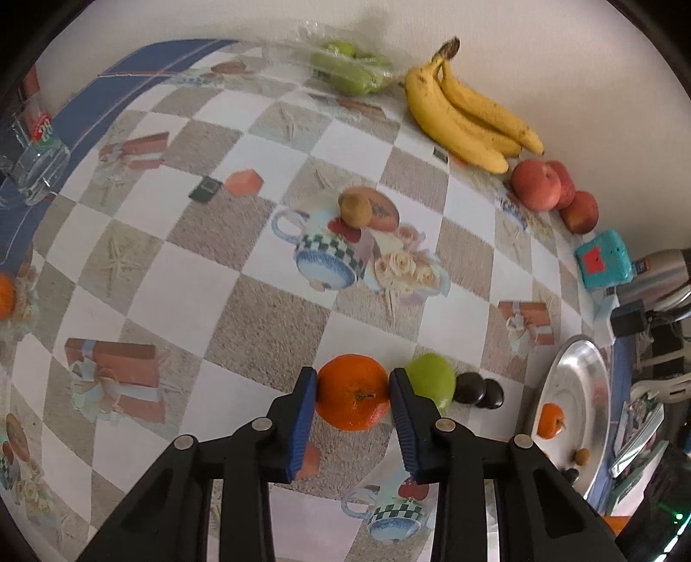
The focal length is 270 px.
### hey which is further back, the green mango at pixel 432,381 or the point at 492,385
That would be the point at 492,385.

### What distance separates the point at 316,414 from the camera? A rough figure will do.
16 centimetres from the camera.

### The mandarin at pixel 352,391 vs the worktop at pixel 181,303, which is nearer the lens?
The mandarin, by the look of it.

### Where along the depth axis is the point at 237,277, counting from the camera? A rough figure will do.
Looks like 16 centimetres.

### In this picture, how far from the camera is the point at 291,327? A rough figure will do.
It's 17 centimetres away.

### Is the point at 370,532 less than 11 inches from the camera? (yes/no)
Yes.

